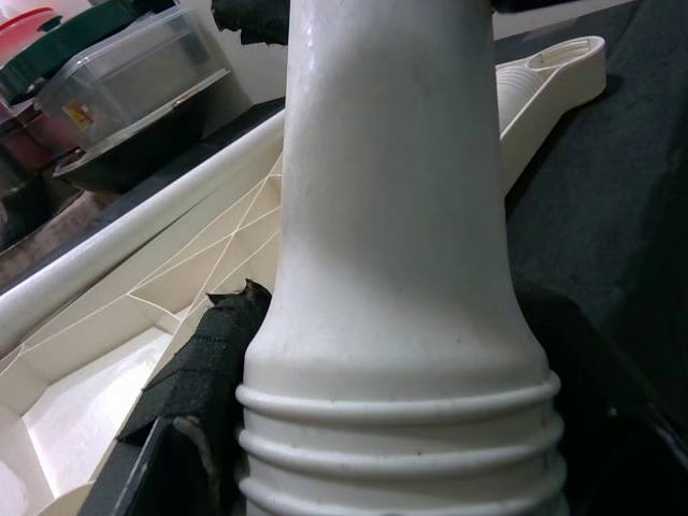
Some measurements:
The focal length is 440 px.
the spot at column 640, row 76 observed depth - 33 centimeters
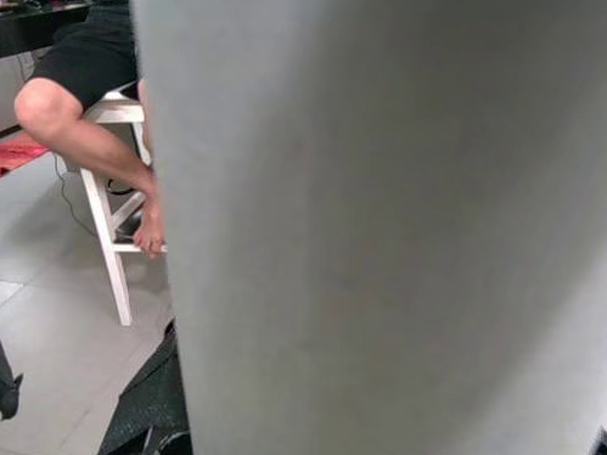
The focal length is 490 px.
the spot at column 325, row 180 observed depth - 5 centimeters
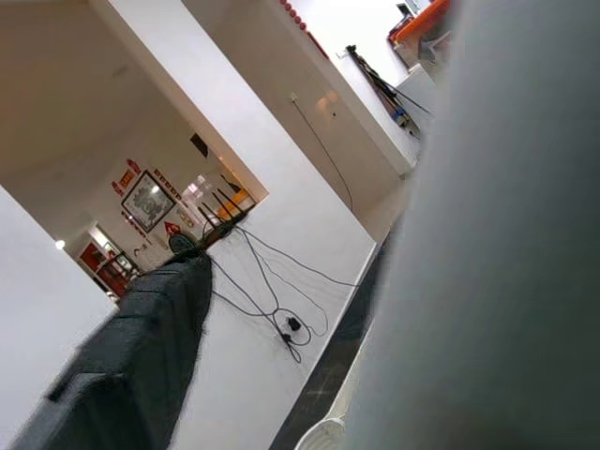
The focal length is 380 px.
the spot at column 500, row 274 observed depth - 8 centimeters
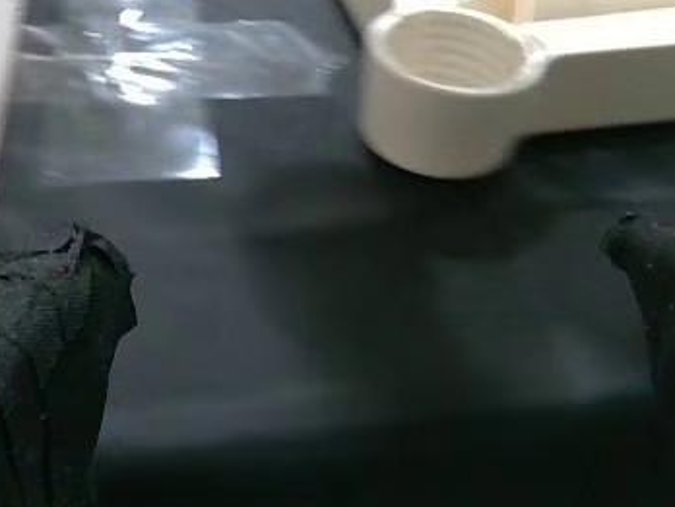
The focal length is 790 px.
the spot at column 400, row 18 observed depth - 23 centimeters
